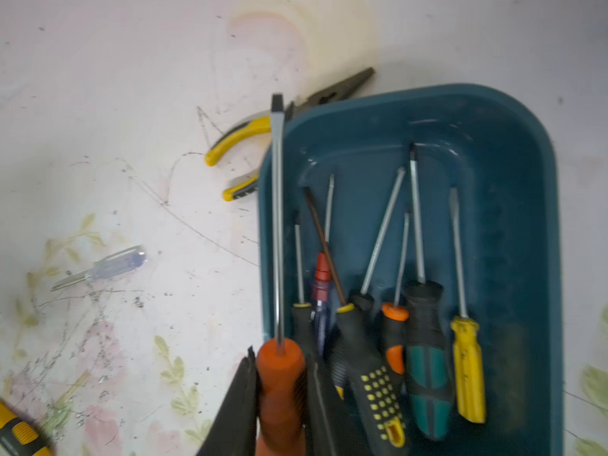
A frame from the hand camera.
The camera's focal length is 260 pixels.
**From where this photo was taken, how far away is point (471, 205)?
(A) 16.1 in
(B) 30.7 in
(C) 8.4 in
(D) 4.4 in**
C

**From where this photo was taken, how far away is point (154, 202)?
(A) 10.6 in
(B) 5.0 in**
A

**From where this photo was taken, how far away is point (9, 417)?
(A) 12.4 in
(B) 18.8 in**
A

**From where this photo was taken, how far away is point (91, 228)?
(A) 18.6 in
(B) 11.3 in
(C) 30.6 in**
B

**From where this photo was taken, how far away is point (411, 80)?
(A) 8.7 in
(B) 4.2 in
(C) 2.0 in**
A

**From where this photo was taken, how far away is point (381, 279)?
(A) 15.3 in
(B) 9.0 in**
B

